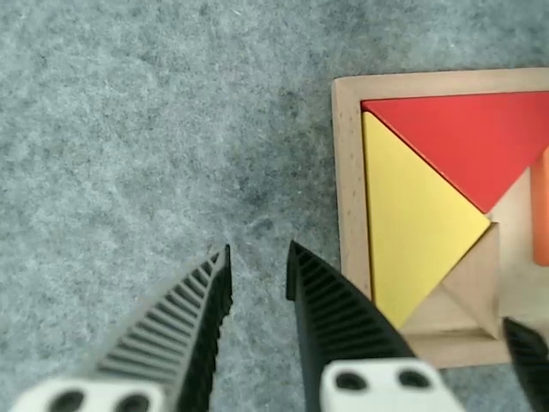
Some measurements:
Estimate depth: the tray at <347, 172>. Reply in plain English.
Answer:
The tray at <347, 172> sits about 15.7 cm away.
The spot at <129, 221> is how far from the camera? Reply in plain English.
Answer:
Close to 16.3 cm.
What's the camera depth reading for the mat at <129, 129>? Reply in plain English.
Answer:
It's roughly 16.2 cm from the lens.
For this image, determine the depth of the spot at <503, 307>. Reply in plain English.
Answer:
The depth is 16.7 cm.
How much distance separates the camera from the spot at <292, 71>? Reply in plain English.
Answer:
Looks like 16.5 cm.
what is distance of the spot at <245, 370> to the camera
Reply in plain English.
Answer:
It's about 16.5 cm away.
